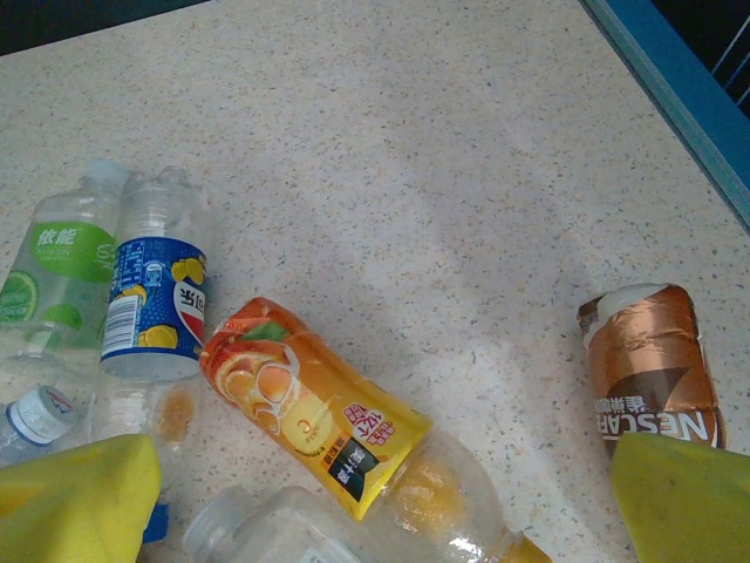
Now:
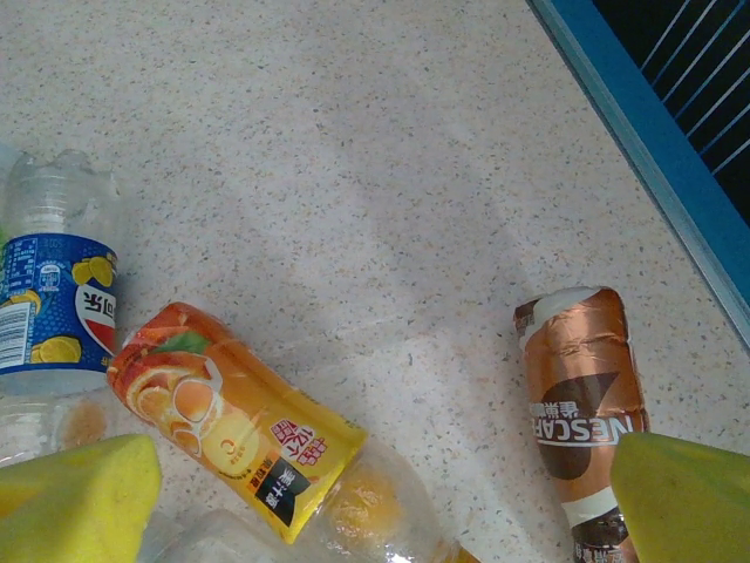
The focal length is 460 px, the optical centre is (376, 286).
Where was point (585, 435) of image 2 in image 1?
[652, 430]
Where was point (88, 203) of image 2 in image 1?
[184, 212]
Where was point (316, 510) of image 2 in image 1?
[385, 488]
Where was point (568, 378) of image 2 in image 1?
[634, 372]
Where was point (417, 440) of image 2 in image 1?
[481, 435]
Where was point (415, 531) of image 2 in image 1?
[479, 515]
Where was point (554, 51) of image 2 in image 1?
[618, 60]
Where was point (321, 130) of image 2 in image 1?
[388, 145]
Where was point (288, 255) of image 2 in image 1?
[358, 259]
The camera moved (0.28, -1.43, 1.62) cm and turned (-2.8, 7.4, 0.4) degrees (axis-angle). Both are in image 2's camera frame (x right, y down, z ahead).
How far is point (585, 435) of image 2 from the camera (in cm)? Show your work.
In image 1: (652, 430)
Lens distortion: small
Without the rotation = (652, 430) rotated by (2.8, -7.4, -0.4) degrees = (574, 396)
Parallax in y = 396 - 435 = -39 px
Pixels from centre = 396 - 286 = 110 px
Depth = (focal length × move down - pixels from centre × move ahead) / parallax = (460 × (-1.43) - 110 × 1.62) / (-39) = (-657.8 - 178.2) / (-39) = -836 / (-39) = 21.4 cm
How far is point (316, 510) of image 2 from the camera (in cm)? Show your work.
In image 1: (385, 488)
Lens distortion: small
Without the rotation = (385, 488) rotated by (2.8, -7.4, -0.4) degrees = (327, 463)
Parallax in y = 463 - 510 = -47 px
Pixels from centre = 463 - 286 = 177 px
Depth = (focal length × move down - pixels from centre × move ahead) / parallax = (460 × (-1.43) - 177 × 1.62) / (-47) = (-657.8 - 286.74) / (-47) = -944.54 / (-47) = 20.1 cm
